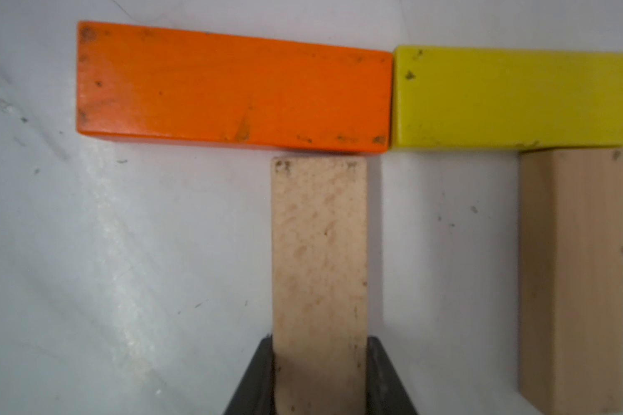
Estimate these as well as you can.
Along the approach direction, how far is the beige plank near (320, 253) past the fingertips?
Projected onto the approach axis, the distance from the fingertips to the beige plank near (320, 253) comes to 6mm.
